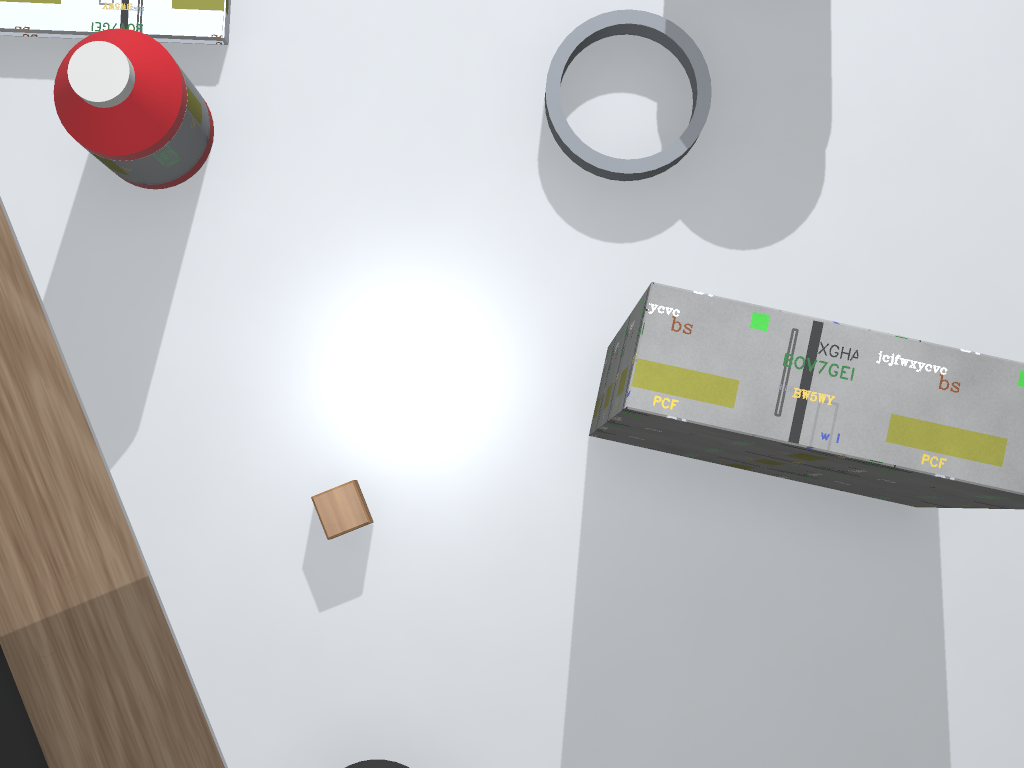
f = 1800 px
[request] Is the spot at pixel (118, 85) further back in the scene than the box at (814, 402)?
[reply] yes
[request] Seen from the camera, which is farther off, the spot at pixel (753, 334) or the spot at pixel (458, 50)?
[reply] the spot at pixel (458, 50)
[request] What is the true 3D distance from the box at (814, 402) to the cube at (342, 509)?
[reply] 353 millimeters
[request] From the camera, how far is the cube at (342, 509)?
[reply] 978 millimeters
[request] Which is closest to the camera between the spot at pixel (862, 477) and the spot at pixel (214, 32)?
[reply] the spot at pixel (862, 477)
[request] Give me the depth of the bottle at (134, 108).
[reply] 895 millimeters
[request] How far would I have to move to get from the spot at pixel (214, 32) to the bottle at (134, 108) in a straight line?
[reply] 125 millimeters
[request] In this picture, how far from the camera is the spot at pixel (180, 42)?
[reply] 1019 millimeters
